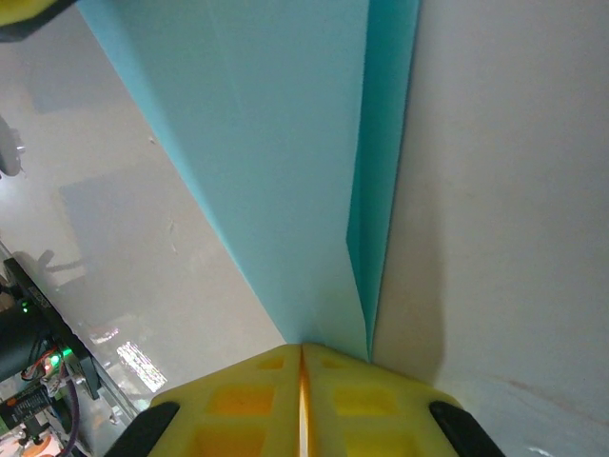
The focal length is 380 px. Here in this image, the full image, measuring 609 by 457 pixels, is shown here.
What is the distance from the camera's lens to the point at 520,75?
0.04 m

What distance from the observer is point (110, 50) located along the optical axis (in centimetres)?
9.9

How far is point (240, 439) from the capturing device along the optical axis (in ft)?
0.20

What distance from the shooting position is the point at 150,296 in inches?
6.08

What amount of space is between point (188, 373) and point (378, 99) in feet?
0.48

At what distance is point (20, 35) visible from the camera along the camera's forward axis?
0.262 ft

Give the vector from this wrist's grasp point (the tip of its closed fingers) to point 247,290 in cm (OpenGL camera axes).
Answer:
(-1.6, 1.7, -0.6)

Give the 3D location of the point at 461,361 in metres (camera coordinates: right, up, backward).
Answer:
(0.026, -0.022, -0.062)

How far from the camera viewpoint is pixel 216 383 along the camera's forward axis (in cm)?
7.1

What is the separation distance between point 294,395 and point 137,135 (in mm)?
84

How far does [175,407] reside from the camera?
0.205 ft

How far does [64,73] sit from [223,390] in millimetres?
120

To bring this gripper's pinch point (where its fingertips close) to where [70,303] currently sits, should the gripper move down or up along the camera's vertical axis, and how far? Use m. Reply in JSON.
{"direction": "down", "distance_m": 0.024}

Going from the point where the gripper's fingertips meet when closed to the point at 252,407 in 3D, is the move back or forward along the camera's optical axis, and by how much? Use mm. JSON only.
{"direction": "back", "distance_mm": 21}

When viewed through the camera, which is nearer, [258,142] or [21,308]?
[258,142]

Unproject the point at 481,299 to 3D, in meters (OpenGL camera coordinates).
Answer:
(0.027, -0.011, -0.055)

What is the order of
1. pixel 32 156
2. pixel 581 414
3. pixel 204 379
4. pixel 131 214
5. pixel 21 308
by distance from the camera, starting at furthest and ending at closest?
1. pixel 21 308
2. pixel 32 156
3. pixel 131 214
4. pixel 204 379
5. pixel 581 414

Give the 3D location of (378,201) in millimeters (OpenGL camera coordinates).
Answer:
(12, 4, -61)

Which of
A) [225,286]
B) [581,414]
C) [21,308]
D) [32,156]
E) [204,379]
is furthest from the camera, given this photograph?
[21,308]

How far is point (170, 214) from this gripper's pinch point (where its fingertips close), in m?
0.06

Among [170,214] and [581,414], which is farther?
[170,214]

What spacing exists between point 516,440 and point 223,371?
0.05m

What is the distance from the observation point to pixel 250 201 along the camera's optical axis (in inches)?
3.28

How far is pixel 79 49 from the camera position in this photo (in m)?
0.11

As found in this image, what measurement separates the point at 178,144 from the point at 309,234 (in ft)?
0.15

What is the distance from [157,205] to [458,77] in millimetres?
96

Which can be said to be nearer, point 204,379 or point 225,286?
point 204,379
